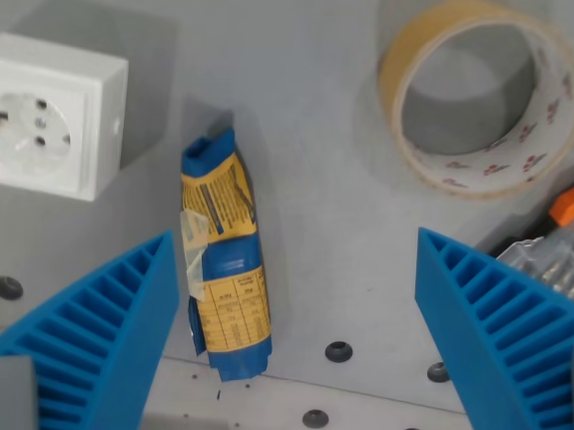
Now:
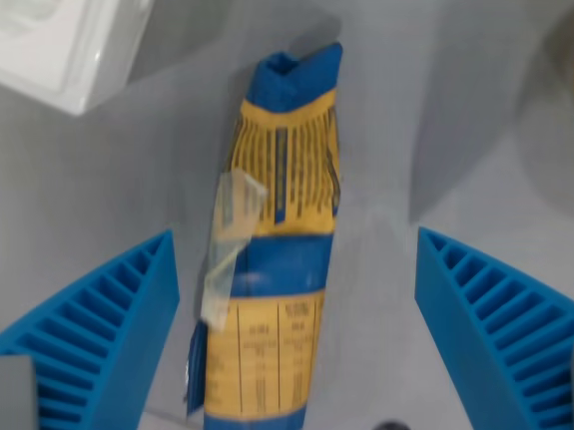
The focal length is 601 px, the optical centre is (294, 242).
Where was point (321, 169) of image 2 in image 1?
[235, 199]
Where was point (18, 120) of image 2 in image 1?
[64, 199]
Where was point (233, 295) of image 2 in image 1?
[204, 279]
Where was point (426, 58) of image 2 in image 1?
[288, 119]
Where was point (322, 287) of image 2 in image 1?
[259, 265]
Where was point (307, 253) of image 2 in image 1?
[243, 247]
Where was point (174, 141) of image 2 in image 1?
[154, 194]
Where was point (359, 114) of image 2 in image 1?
[258, 158]
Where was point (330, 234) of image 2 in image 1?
[255, 233]
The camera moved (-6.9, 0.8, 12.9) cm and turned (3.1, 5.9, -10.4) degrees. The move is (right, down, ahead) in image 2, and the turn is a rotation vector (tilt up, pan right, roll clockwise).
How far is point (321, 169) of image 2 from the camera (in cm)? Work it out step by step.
Same point in image 1: (235, 199)
Lens distortion: small
Without the rotation = (235, 199) rotated by (-3.1, -5.9, 10.4) degrees = (178, 215)
Parallax in x = 178 - 321 = -143 px
Pixels from centre = 178 - 294 = -116 px
Depth = (focal length * move right - pixels from centre * move ahead) / parallax = (601 * (-6.9) - (-116) * 12.9) / (-143) = (-4146.9 - (-1496.4)) / (-143) = -2650.5 / (-143) = 18.5 cm
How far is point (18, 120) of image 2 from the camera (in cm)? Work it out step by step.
Same point in image 1: (64, 199)
Lens distortion: small
Without the rotation = (64, 199) rotated by (-3.1, -5.9, 10.4) degrees = (1, 182)
Parallax in y = 182 - 120 = 62 px
Pixels from centre = 182 - 242 = -60 px
Depth = (focal length * move down - pixels from centre * move ahead) / parallax = (601 * 0.8 - (-60) * 12.9) / 62 = (480.8 - (-774)) / 62 = 1254.8 / 62 = 20.2 cm
